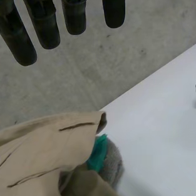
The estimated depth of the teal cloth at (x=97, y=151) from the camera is 346 mm.
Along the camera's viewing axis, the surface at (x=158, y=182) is 288 mm out.
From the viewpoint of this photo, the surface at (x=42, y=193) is 178 mm away.
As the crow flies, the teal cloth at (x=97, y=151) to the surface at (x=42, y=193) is 173 mm.
